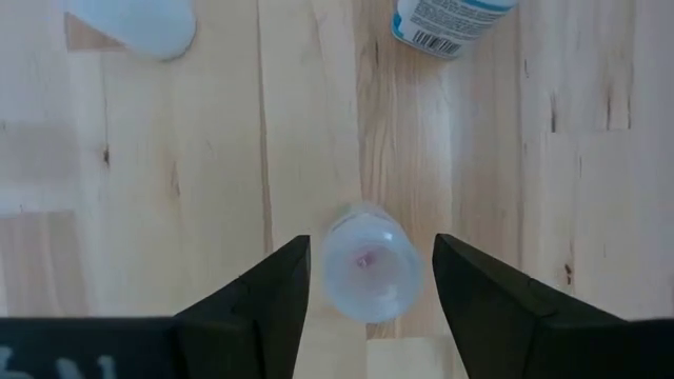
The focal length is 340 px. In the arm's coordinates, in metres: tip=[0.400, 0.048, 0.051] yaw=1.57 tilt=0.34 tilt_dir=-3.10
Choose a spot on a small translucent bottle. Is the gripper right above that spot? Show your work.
Small translucent bottle: at (368, 266)
Spot straight below the gripper: (372, 248)
Offset right in the picture ~ -0.002 m
Offset up in the picture ~ -0.005 m
Picture right, in the arm's axes = (cos(yaw), sin(yaw)) = (cos(1.57), sin(1.57)) = (0.001, 1.000)
Picture up, in the arm's axes = (-sin(yaw), cos(yaw)) = (-1.000, 0.001)
Move = offset right * picture right + offset up * picture up = -0.002 * (0.001, 1.000) + (-0.005) * (-1.000, 0.001) = (0.005, -0.002) m
New position = tip + move = (0.400, 0.048) + (0.005, -0.002) = (0.405, 0.046) m
Length of the move = sqrt(0.005**2 + (-0.002)**2) = 0.005 m
Lined up (within 0.02 m)? 0.005 < 0.02, so yes
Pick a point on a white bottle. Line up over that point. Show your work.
White bottle: at (127, 24)
Spot straight below the gripper: (372, 248)
Offset right in the picture ~ -0.085 m
Offset up in the picture ~ 0.077 m
Picture right, in the arm's axes = (cos(yaw), sin(yaw)) = (cos(1.57), sin(1.57)) = (0.001, 1.000)
Picture up, in the arm's axes = (-sin(yaw), cos(yaw)) = (-1.000, 0.001)
Move = offset right * picture right + offset up * picture up = -0.085 * (0.001, 1.000) + 0.077 * (-1.000, 0.001) = (-0.077, -0.085) m
New position = tip + move = (0.400, 0.048) + (-0.077, -0.085) = (0.323, -0.037) m
Length of the move = sqrt((-0.077)**2 + (-0.085)**2) = 0.115 m
Lined up to begin with (within 0.02 m)? 0.115 >= 0.02, so no
